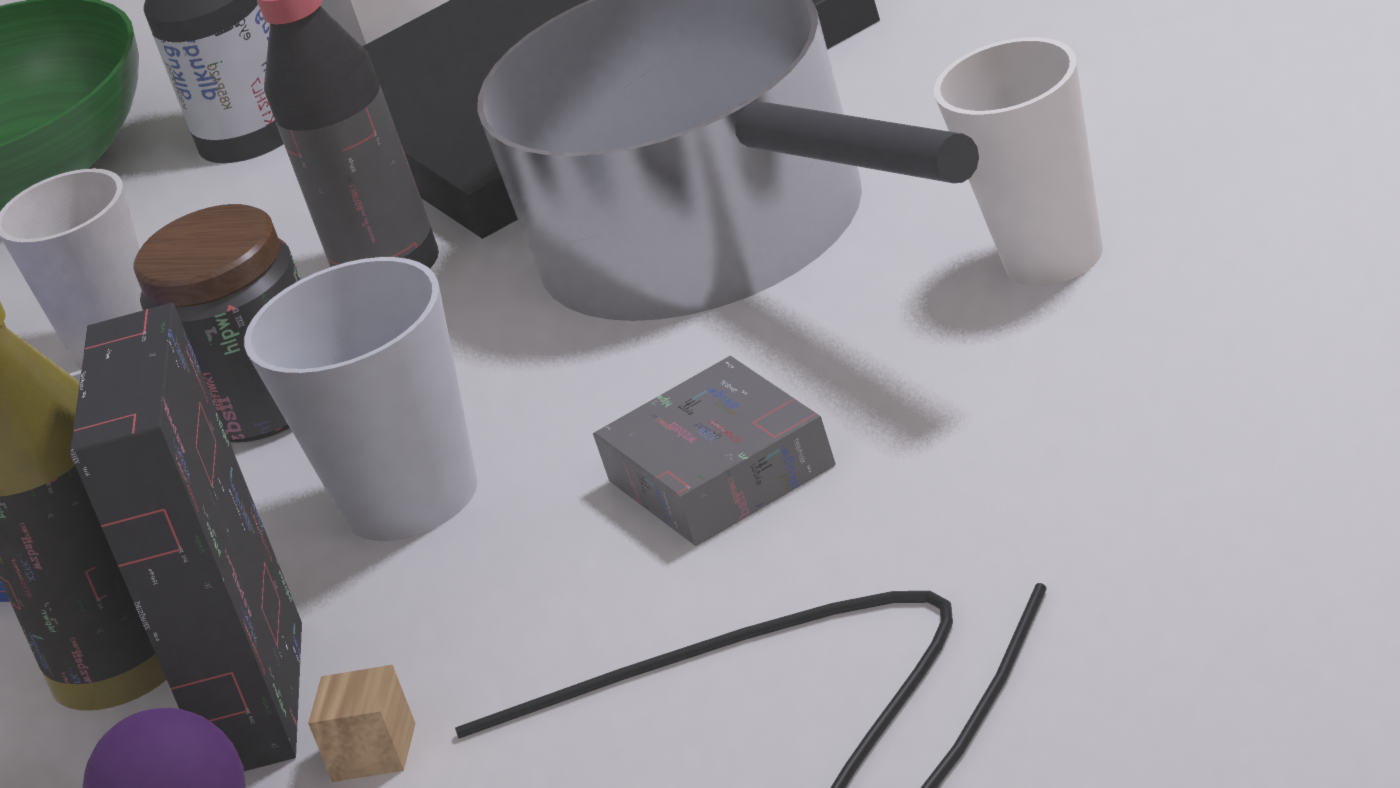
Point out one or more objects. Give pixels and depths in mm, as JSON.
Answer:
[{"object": "cup", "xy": [1028, 155], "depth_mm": 1900}, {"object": "box", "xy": [188, 533], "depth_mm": 1731}]

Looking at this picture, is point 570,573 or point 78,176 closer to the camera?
point 570,573

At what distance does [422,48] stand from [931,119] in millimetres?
312

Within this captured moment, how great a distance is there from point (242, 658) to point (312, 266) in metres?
0.426

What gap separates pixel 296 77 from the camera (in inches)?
80.73

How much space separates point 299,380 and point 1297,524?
442mm

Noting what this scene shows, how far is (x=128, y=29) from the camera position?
7.552ft

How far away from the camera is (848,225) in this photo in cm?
204.0

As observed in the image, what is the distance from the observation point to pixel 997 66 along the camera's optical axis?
6.372 feet

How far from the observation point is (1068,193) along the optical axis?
75.55 inches

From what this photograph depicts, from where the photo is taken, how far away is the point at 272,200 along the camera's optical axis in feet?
7.303

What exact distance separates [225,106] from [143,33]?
0.681 feet

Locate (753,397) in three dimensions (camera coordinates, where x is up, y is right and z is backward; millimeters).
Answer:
(-2, 24, -1880)

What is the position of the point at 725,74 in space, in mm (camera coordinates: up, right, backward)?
(160, 13, -2121)

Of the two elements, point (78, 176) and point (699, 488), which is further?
point (78, 176)

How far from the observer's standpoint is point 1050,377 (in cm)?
188.0

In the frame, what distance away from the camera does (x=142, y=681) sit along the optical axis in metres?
1.864

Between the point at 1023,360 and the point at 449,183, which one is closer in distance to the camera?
the point at 1023,360
